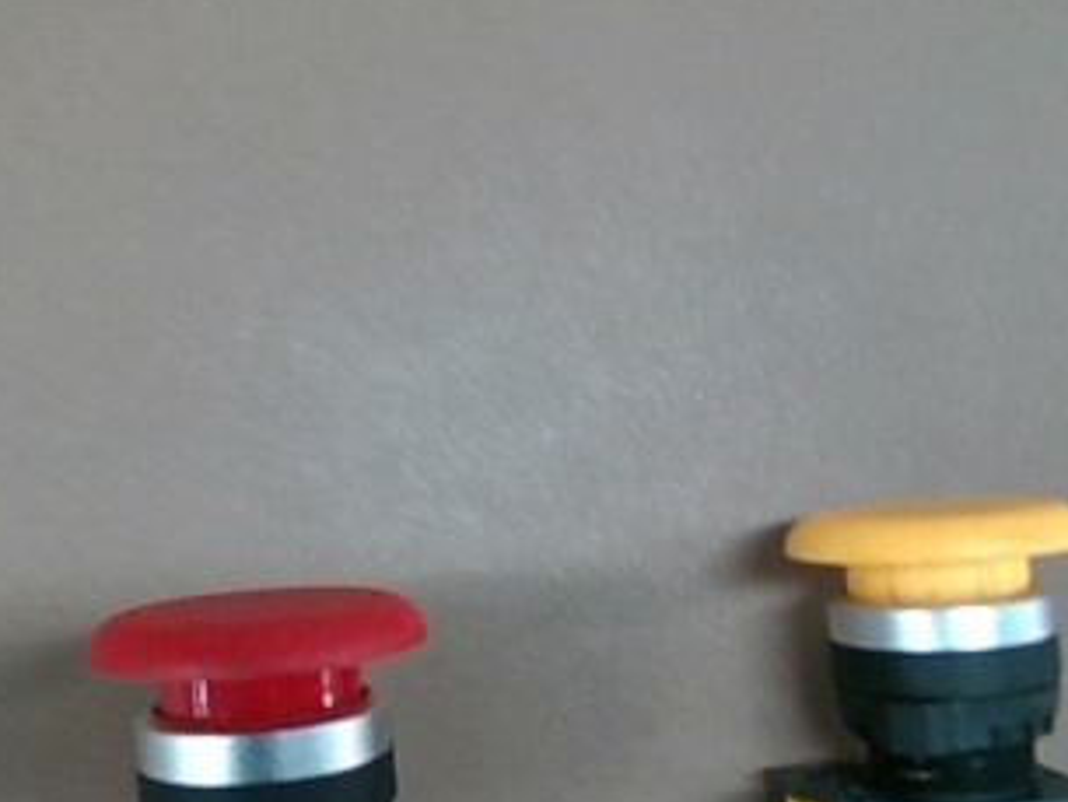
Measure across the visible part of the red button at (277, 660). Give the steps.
Real size ≈ 3.1 cm
Edge pixels: (92, 668), (379, 656)
Size in pixels = √((379 - 92)² + (668 - 656)²) = 287 px
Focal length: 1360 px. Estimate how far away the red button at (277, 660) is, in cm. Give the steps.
Distance = focal length × real size / size in pixels = 1360 × 3.1 / 287 = 14.7 cm
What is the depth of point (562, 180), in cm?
20.3
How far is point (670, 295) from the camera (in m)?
0.20
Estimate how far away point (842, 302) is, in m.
0.20
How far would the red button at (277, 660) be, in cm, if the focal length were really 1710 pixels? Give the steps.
Distance = focal length × real size / size in pixels = 1710 × 3.1 / 287 = 18.5 cm
